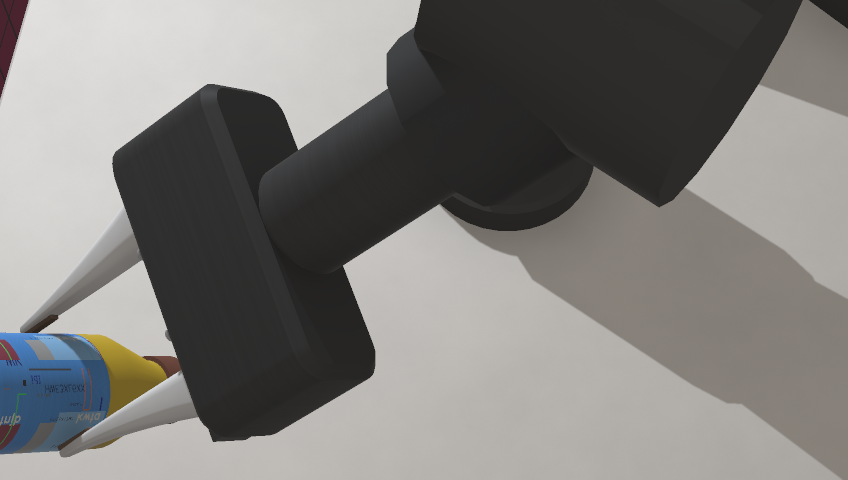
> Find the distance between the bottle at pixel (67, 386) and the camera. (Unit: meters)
0.731 m
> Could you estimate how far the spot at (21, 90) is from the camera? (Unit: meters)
1.230 m
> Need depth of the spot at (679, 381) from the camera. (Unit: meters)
1.152 m
